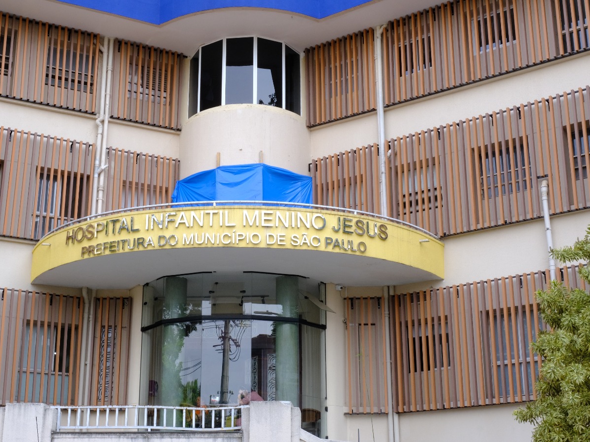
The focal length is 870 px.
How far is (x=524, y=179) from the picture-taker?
68.7 ft

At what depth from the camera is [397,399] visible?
69.7 feet

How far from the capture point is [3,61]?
2319 centimetres

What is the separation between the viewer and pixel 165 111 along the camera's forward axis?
82.0 ft

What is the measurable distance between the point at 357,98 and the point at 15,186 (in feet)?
30.9

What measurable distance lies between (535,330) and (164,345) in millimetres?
8600

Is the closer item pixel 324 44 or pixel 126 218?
pixel 126 218

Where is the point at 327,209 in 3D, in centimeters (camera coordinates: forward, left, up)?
(1992, -73, 26)

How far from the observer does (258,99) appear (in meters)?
24.1

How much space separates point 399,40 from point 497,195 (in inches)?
215

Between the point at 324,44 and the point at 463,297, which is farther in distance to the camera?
the point at 324,44

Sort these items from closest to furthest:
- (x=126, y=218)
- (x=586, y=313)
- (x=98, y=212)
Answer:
1. (x=586, y=313)
2. (x=126, y=218)
3. (x=98, y=212)

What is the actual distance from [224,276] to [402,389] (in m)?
5.12

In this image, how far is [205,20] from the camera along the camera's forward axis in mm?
23719

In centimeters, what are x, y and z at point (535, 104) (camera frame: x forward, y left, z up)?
(2115, -573, 279)

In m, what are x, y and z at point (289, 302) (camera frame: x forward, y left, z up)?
(21.06, 0.14, -1.96)

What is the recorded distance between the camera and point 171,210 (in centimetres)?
1902

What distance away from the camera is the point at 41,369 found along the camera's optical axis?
21.4m

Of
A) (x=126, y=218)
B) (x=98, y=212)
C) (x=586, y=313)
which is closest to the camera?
(x=586, y=313)

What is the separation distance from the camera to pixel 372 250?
64.8 ft

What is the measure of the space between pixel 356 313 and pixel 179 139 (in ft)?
23.8

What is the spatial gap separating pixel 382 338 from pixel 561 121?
22.1ft

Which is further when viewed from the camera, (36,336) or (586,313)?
(36,336)
